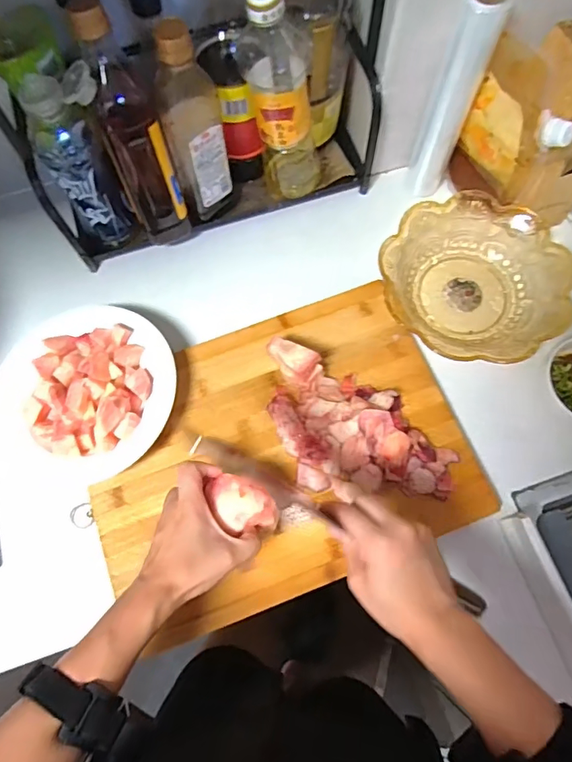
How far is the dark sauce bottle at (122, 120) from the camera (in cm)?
54.1
